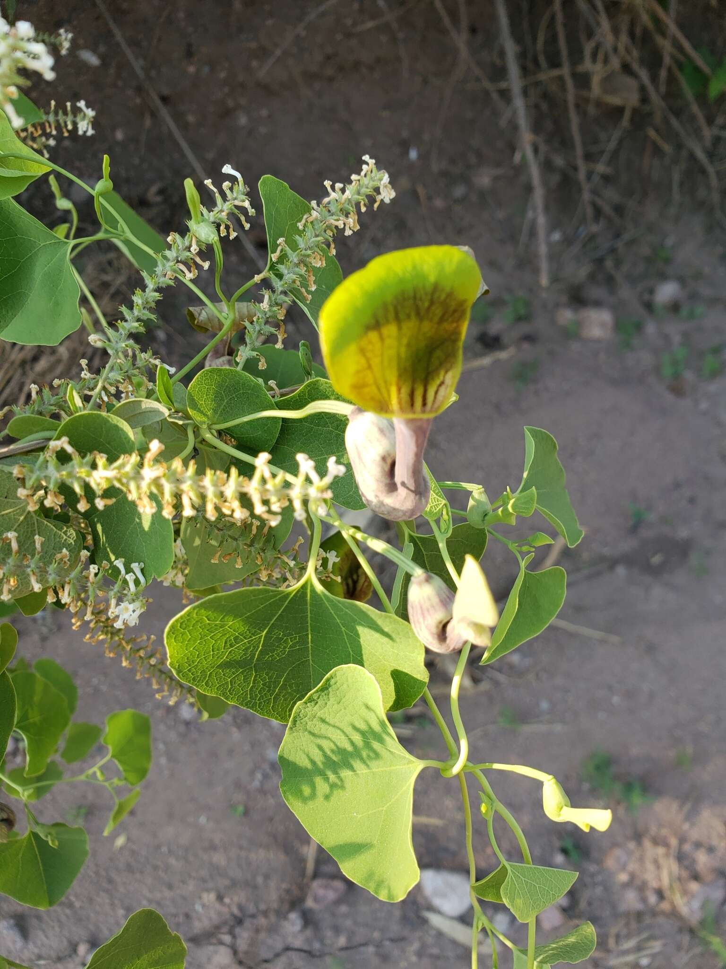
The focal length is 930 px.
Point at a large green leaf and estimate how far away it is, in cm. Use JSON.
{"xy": [289, 647], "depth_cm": 22.5}
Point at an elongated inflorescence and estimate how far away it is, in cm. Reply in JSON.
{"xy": [173, 483], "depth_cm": 17.3}
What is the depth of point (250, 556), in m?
0.221
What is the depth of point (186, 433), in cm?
22.3
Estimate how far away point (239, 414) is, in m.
0.217
